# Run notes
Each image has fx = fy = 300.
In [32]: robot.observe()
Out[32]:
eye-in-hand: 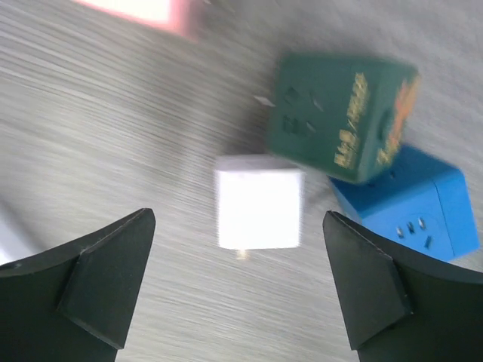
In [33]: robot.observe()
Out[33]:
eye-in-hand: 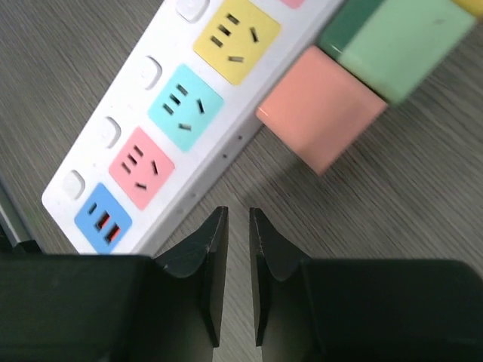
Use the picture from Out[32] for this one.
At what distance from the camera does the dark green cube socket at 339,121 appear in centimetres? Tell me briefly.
13.6cm from the camera.
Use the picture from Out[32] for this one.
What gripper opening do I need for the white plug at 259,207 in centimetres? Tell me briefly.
Close to 5.6cm.
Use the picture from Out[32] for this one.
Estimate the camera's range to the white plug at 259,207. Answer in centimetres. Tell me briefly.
Estimated at 19.3cm.
